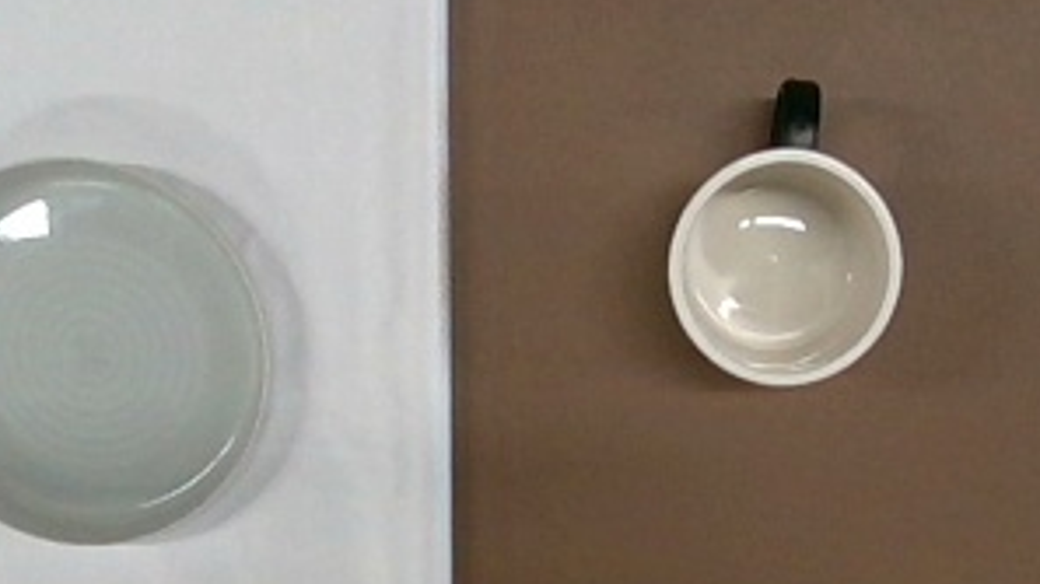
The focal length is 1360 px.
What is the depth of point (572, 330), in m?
0.647
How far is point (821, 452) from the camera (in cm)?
65.3
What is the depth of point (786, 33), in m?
0.616
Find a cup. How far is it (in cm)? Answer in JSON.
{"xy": [782, 246], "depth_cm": 63.0}
